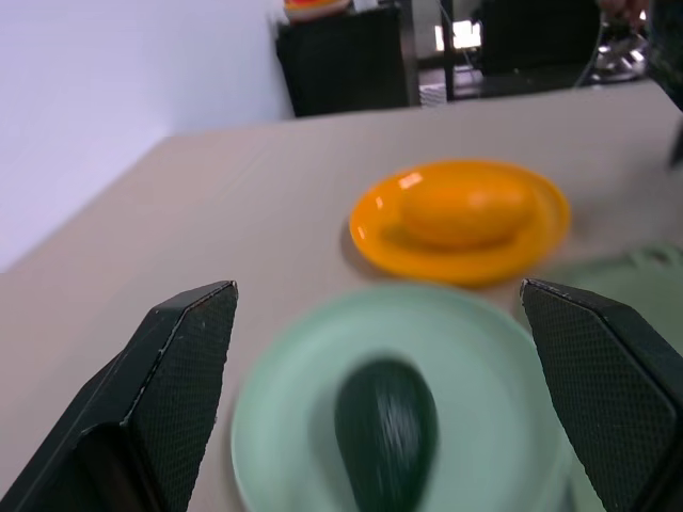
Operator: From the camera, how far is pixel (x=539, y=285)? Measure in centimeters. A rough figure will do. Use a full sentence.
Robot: Seen from the camera, pixel (x=539, y=285) lies at a depth of 10 centimeters.
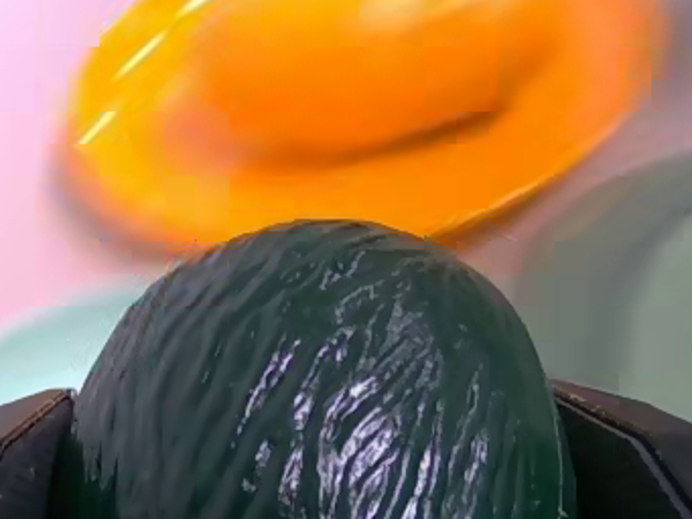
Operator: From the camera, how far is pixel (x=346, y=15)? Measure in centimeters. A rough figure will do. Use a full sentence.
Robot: Seen from the camera, pixel (x=346, y=15) lies at a depth of 24 centimeters.
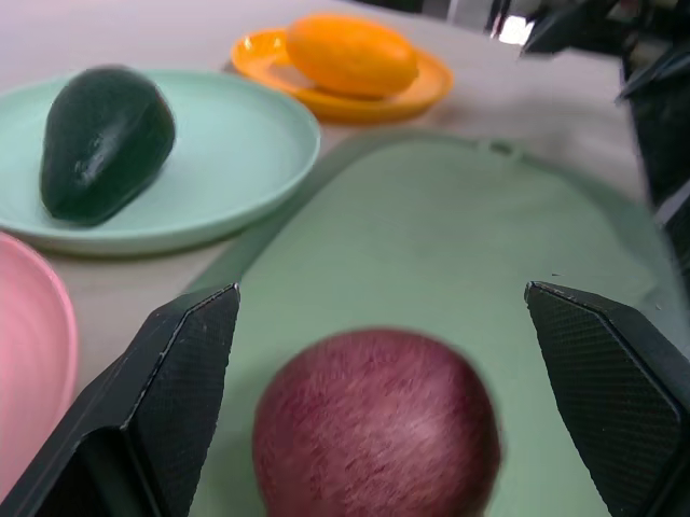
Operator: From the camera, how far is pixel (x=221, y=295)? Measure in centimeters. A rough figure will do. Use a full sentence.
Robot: Seen from the camera, pixel (x=221, y=295) lies at a depth of 9 centimeters.
